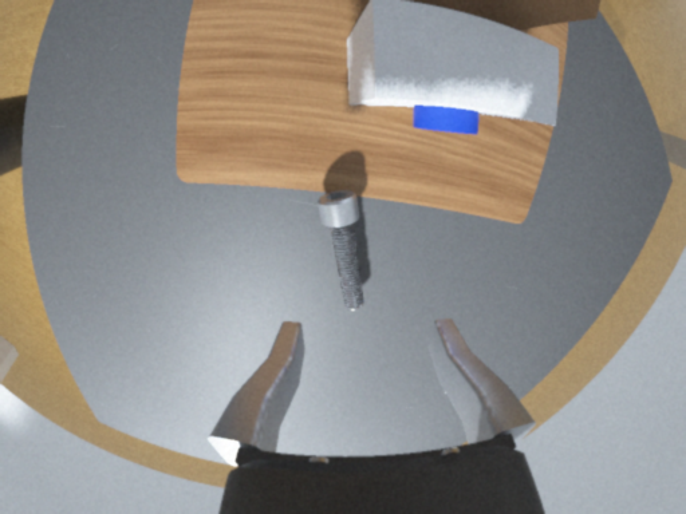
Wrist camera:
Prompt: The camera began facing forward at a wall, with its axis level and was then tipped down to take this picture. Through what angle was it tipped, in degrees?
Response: Around 59°

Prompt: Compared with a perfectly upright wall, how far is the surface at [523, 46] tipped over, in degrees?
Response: Around 90°

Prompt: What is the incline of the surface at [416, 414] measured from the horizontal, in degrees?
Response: Around 0°

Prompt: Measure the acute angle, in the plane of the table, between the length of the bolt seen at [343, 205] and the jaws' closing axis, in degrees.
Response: Around 82°

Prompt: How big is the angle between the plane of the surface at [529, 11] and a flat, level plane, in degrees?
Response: Around 90°

